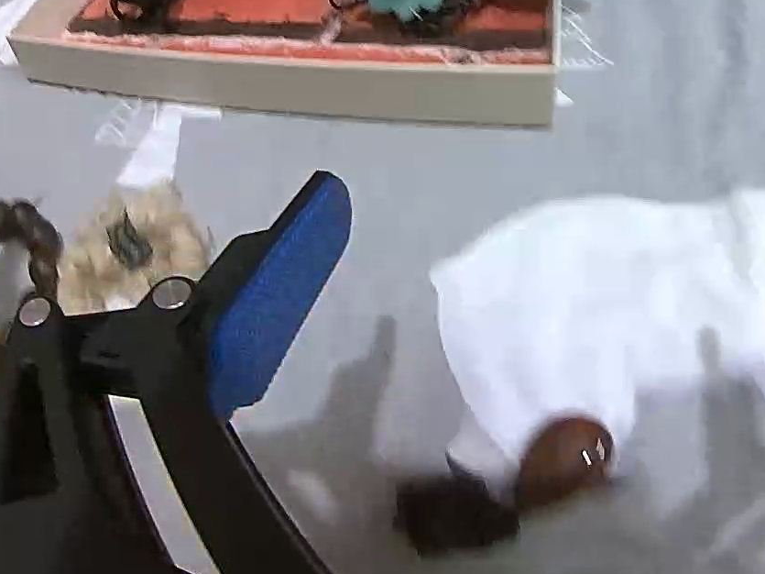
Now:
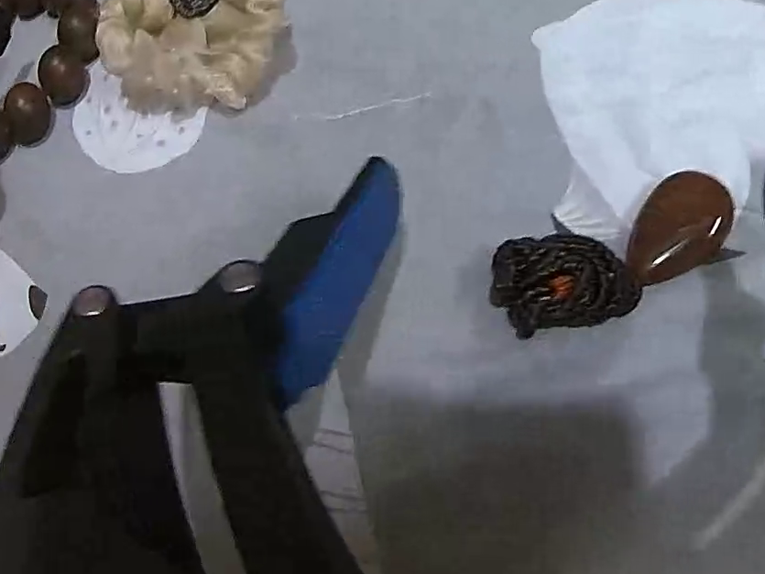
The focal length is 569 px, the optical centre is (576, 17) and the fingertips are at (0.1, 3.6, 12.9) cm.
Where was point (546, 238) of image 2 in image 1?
[438, 479]
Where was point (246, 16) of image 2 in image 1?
[175, 265]
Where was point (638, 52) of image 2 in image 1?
[532, 287]
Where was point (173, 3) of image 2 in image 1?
[116, 255]
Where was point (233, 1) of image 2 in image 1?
[163, 253]
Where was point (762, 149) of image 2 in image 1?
[652, 375]
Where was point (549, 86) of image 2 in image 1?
[445, 330]
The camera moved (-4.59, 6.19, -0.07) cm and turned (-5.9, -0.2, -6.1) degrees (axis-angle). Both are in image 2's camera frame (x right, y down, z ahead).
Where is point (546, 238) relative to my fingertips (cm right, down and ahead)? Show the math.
In image 1: (438, 479)
Lens distortion: too large to triangulate
Depth by eye: about 13.2 cm
Right of the camera: about -0.7 cm
Down from the camera: about 5.4 cm
From the fingertips = (right, down, depth) - fingertips = (-0.7, 5.4, 13.2) - (0.1, 3.6, 12.9) = (-0.8, 1.8, 0.3) cm
Would closing now pinch that exact spot? maybe
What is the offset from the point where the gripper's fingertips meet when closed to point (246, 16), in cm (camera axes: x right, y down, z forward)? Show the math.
In image 1: (175, 265)
Lens distortion: too large to triangulate
Depth by eye: about 15.5 cm
Right of the camera: about -10.2 cm
Down from the camera: about 0.0 cm
From the fingertips = (right, down, depth) - fingertips = (-10.2, 0.0, 15.5) - (0.1, 3.6, 12.9) = (-10.3, -3.6, 2.6) cm
Would closing now pinch that exact spot? no
